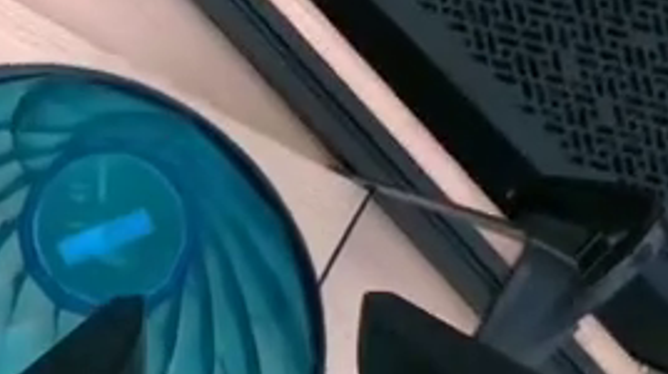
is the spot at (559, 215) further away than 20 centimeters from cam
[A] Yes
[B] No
[A]
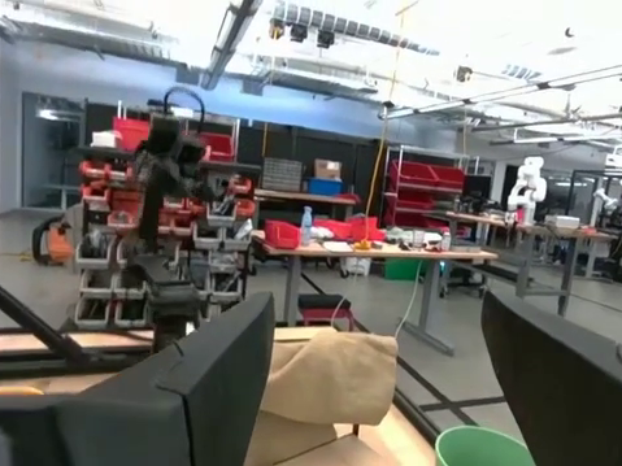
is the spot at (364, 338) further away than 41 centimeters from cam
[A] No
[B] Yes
[B]
